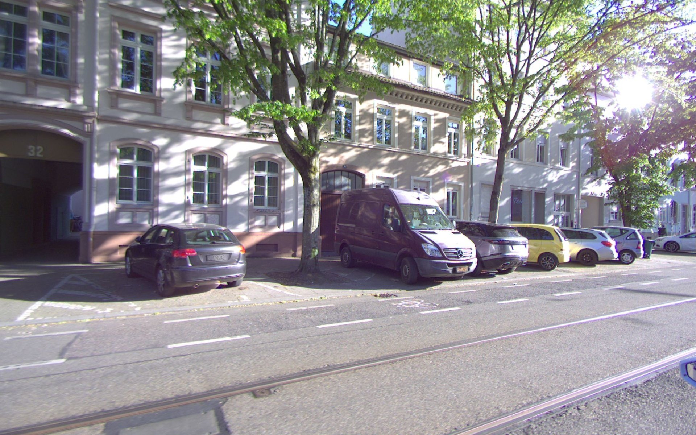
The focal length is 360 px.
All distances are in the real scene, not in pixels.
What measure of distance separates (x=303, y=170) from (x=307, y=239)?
1826mm

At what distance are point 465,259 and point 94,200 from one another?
449 inches

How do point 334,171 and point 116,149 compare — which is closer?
point 116,149

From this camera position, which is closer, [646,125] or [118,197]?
[118,197]

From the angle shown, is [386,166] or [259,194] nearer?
[259,194]

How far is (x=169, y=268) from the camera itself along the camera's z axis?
6.99 meters

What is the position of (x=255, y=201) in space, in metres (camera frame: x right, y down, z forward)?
(-3.85, -0.71, 14.41)

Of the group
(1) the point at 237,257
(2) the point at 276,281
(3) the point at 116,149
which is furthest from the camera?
(3) the point at 116,149

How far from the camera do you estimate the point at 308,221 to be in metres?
9.76

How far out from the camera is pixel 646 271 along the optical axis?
1212 centimetres

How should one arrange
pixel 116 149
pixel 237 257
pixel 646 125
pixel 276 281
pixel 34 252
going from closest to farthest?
1. pixel 237 257
2. pixel 276 281
3. pixel 116 149
4. pixel 34 252
5. pixel 646 125

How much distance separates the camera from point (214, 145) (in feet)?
42.5

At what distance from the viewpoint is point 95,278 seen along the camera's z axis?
28.7 feet

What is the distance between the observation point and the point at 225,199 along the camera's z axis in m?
13.2

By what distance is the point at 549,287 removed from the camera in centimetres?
899

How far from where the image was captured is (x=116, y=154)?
38.5 ft

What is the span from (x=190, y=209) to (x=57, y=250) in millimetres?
5877

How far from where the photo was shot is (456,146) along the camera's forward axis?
62.3 ft

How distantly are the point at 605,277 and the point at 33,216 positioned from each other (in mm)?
22750

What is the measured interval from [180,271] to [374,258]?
551 cm

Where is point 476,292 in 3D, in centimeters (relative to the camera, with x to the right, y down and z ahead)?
(285, 159, 813)

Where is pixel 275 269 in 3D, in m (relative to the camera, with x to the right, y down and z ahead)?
(-2.30, 1.43, 10.86)

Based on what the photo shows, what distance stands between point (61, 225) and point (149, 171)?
41.8ft
